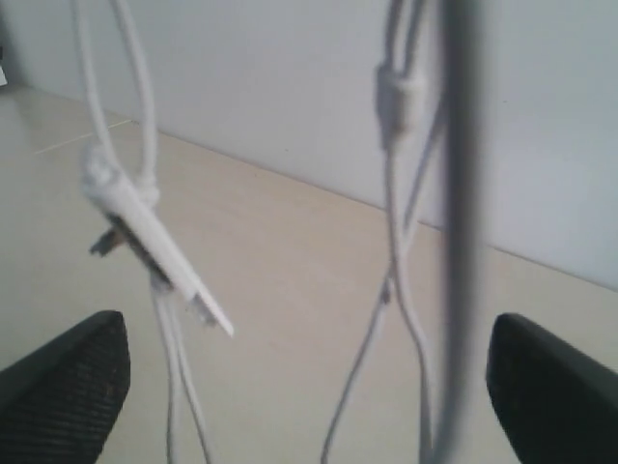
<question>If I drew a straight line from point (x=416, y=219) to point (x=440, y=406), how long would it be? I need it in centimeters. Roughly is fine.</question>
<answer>From point (x=416, y=219) to point (x=440, y=406) it is 21cm.</answer>
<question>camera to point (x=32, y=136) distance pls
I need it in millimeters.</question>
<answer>The camera sees point (x=32, y=136) at a depth of 770mm.</answer>
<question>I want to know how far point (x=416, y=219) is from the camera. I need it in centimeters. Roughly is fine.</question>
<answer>From the viewpoint of this photo, point (x=416, y=219) is 49cm away.</answer>
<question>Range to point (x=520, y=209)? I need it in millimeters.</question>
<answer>Point (x=520, y=209) is at a depth of 413mm.</answer>
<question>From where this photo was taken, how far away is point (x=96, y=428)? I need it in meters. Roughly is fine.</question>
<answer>The estimated depth of point (x=96, y=428) from the camera is 0.10m.</answer>
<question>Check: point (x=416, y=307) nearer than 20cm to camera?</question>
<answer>No.</answer>
